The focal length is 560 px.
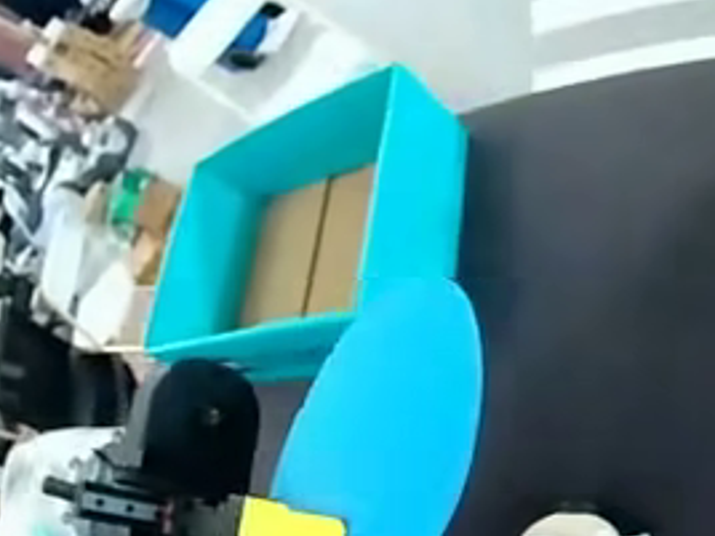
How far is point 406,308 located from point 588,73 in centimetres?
167.7

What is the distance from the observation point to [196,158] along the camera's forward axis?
312.3 cm

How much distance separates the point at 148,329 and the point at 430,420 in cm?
58.6

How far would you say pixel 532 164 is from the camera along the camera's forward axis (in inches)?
23.07

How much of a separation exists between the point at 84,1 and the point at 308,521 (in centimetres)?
647.2

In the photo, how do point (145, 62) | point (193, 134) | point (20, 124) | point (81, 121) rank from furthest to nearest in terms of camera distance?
point (145, 62) > point (81, 121) > point (20, 124) > point (193, 134)

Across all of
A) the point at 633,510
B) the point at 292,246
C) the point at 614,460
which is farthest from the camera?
the point at 292,246

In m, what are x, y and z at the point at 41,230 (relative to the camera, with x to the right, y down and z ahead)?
(-2.347, -0.420, 3.776)

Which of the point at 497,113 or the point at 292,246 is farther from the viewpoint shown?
the point at 292,246

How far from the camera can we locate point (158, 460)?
0.252 metres

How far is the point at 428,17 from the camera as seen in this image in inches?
89.60

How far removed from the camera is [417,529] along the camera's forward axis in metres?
0.166

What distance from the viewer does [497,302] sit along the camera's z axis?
540 millimetres

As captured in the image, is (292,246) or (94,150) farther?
(94,150)

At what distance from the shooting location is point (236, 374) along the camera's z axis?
0.295 m

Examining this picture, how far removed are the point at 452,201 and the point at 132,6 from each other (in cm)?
288.2

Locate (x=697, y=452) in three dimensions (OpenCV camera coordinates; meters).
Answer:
(0.263, 0.126, 0.359)

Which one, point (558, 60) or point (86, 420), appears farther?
point (558, 60)

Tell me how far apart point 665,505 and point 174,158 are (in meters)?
3.409

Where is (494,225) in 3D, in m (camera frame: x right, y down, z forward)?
(0.143, -0.049, 0.583)

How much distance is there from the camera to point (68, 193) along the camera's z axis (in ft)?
13.359

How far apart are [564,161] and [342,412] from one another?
1.464ft

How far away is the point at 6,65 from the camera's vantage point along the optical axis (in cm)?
471.6
